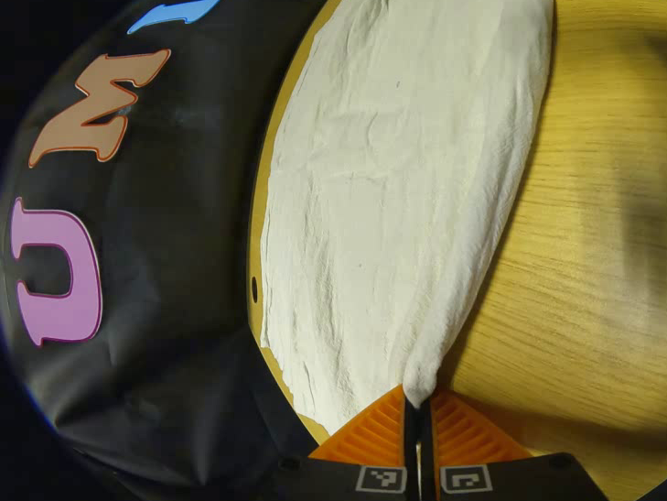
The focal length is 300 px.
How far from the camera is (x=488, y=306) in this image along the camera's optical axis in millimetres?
102

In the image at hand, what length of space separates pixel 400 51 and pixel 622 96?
163mm

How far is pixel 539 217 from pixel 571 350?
0.179 feet

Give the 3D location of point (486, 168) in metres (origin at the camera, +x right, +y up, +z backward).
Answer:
(0.054, 0.036, -0.094)

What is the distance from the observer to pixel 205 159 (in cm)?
55.3

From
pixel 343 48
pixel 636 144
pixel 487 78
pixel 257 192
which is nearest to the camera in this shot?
pixel 636 144

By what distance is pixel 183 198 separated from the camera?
1.764 ft

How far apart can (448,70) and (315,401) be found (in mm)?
316

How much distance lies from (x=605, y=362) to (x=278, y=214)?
357 millimetres

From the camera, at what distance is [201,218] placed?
571 millimetres

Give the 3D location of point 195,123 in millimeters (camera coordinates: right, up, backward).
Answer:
(-313, 294, -516)

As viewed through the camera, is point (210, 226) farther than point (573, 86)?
Yes

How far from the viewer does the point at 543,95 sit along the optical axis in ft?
0.246

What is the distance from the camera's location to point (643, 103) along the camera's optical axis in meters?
0.040

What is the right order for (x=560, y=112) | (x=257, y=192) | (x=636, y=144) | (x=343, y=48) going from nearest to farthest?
(x=636, y=144) → (x=560, y=112) → (x=343, y=48) → (x=257, y=192)

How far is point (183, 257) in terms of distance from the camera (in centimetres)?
55.2

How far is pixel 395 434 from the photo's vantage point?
0.283ft

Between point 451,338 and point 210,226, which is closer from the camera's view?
point 451,338

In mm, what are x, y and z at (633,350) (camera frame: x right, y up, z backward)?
(85, -34, -47)

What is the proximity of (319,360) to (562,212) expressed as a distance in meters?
0.217

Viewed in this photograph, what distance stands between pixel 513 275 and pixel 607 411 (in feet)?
0.229

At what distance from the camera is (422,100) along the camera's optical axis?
14.0 cm

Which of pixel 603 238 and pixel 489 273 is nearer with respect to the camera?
pixel 603 238
